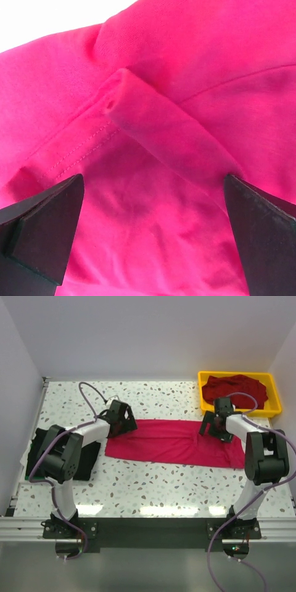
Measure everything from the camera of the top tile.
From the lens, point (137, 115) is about 13 cm away.
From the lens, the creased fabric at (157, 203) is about 16 cm away.
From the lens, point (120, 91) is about 13 cm away.
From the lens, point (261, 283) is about 10 cm away.
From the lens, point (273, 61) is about 12 cm away.
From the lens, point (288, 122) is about 13 cm away.
